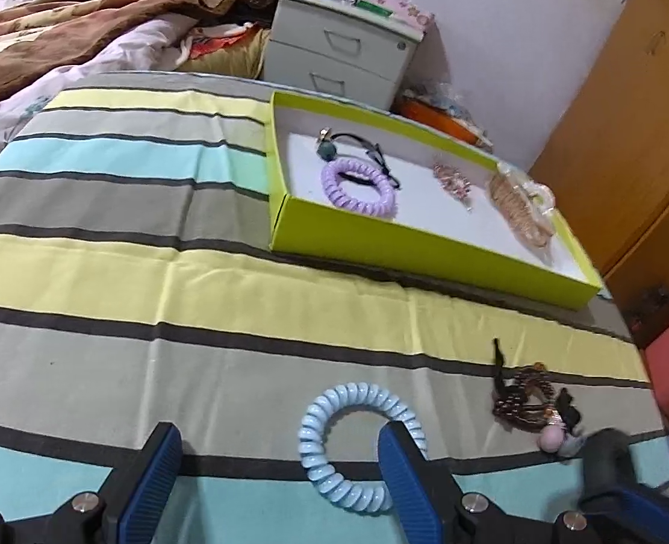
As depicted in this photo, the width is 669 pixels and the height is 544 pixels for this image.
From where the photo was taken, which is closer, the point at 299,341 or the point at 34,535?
the point at 34,535

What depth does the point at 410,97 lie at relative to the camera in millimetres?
1219

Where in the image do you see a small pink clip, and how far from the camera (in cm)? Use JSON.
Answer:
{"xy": [453, 179], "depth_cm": 32.5}

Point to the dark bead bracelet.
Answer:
[527, 395]

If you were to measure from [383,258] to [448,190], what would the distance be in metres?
0.147

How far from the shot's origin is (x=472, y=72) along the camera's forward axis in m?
1.216

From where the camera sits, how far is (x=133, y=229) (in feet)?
0.539

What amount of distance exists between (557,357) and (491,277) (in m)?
0.078

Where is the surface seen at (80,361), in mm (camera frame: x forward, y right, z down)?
(113, -95, 31)

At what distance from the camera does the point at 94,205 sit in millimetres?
167

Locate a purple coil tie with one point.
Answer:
[359,188]

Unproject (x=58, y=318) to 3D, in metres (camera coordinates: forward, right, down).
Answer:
(0.119, -0.111, 0.015)

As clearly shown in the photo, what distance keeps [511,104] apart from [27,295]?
5.156 ft

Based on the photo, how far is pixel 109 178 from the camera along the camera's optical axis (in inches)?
7.26

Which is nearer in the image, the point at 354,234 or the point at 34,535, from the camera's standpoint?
the point at 34,535

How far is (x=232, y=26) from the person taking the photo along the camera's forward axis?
2.870 feet

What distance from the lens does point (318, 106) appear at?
27.6 cm

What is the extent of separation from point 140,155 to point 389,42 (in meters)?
0.883

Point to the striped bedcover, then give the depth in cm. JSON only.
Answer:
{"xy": [91, 290], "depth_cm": 13.4}

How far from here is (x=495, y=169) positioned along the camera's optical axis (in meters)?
0.341

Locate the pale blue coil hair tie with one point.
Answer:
(359, 443)

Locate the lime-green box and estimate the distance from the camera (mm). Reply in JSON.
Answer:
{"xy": [405, 246], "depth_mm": 193}

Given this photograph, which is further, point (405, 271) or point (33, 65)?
point (33, 65)
